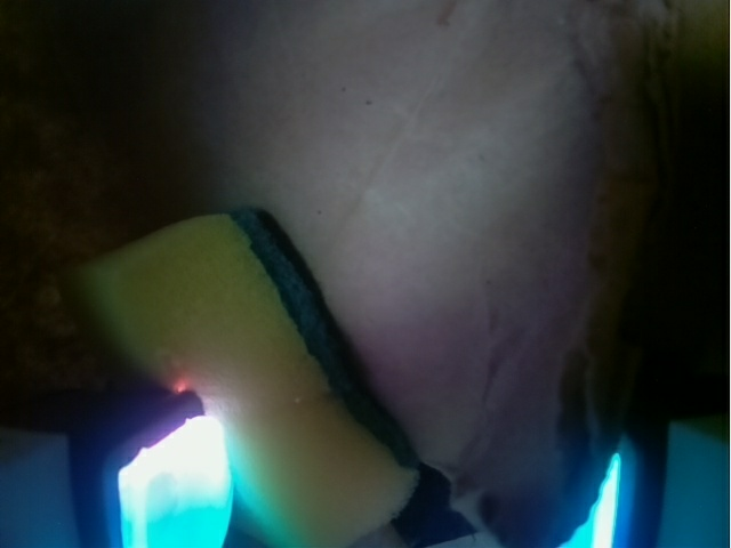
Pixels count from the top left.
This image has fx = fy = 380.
(1) Let me know the depth of pixel (152, 94).
Solution: 2.4 in
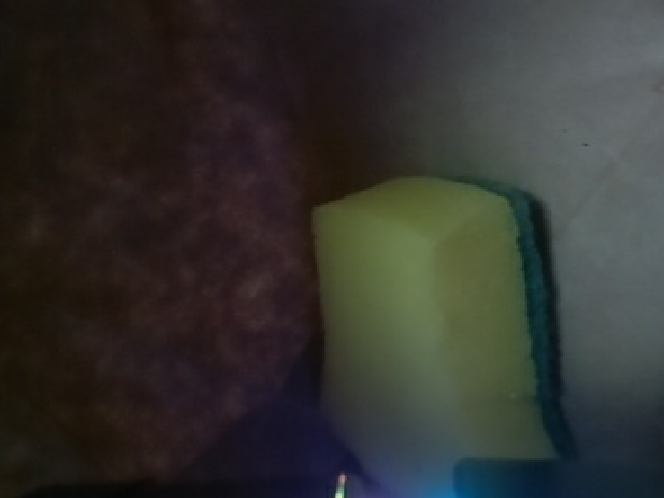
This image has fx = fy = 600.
(2) Let me know the depth of pixel (502, 26).
Solution: 3.9 in
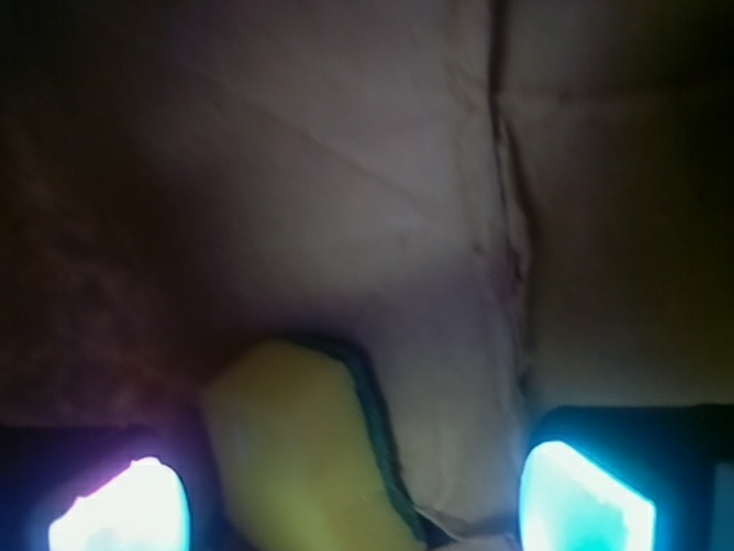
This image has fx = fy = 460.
(3) Let me know the depth of pixel (704, 371).
Solution: 3.4 in
